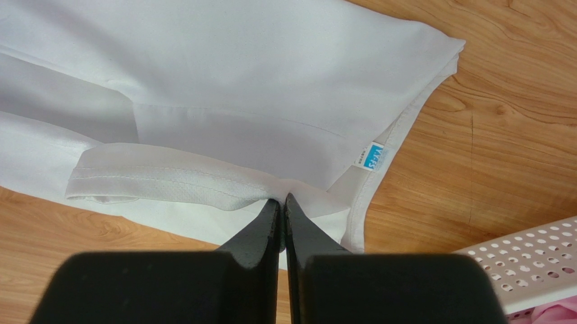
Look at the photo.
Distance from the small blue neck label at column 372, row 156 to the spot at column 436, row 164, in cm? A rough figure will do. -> approx 6 cm
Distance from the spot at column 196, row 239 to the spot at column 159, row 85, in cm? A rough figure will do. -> approx 14 cm
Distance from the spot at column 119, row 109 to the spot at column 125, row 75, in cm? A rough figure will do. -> approx 3 cm
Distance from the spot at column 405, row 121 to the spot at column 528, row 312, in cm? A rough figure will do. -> approx 25 cm
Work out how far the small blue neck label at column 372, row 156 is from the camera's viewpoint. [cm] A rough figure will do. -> Roughly 25 cm.
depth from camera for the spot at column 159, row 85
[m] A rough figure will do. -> 0.22 m, roughly.
